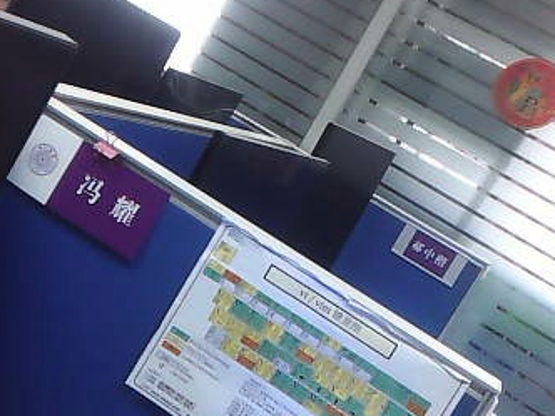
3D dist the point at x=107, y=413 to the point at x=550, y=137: 139 centimetres
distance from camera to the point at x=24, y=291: 86 centimetres
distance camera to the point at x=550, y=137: 185 centimetres
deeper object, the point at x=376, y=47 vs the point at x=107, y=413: the point at x=376, y=47
